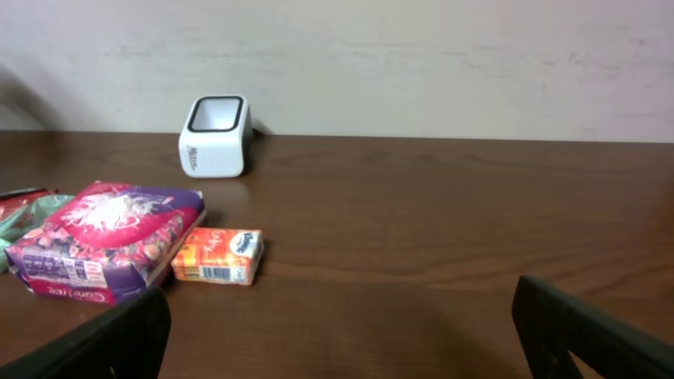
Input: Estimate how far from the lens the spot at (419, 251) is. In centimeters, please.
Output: About 35.2 centimeters.
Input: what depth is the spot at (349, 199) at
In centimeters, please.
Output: Depth: 43.5 centimeters.
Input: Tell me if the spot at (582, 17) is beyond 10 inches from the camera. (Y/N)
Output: Y
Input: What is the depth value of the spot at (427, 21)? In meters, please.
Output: It's about 0.509 meters away.
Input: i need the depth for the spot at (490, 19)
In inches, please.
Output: It's roughly 19.7 inches from the lens.
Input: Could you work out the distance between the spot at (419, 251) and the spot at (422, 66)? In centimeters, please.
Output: Around 32.6 centimeters, point to point.
